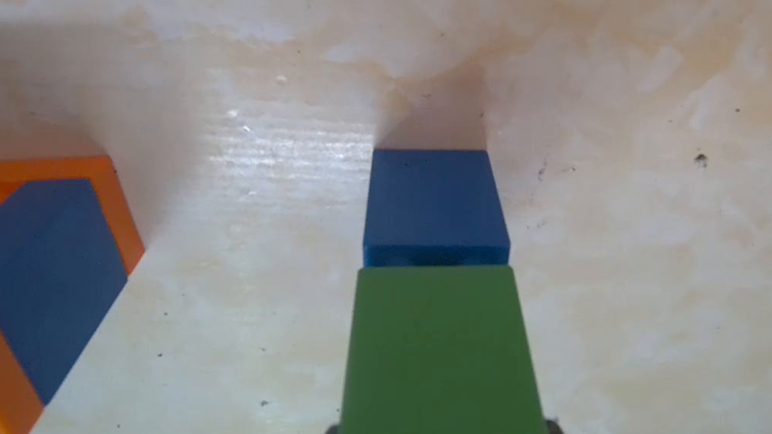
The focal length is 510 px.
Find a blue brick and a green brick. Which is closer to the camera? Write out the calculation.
Blue brick: at (433, 207), depth ≈ 11.7 cm
Green brick: at (441, 356), depth ≈ 7.6 cm
Compare the depths: 7.6 < 11.7
Closer: green brick
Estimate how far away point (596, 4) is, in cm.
12.7
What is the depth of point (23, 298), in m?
0.11
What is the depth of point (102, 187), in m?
0.13
